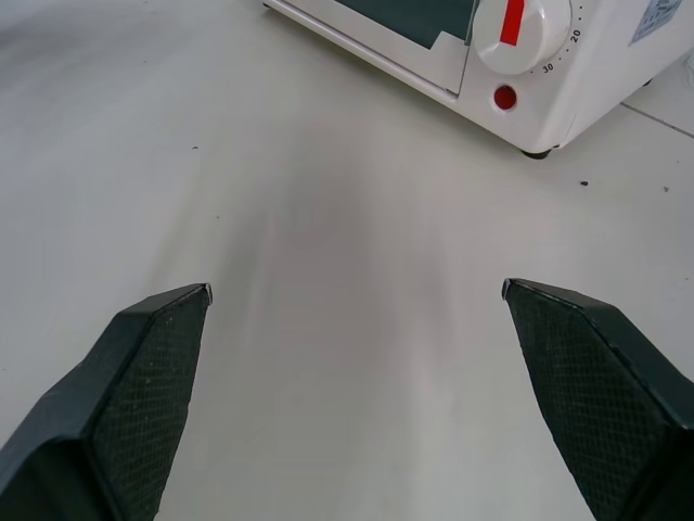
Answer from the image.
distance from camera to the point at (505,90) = 0.220 m.
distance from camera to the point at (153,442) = 0.069 m.
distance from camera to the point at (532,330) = 0.089 m.
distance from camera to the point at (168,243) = 0.218 m.
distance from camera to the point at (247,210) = 0.231 m.
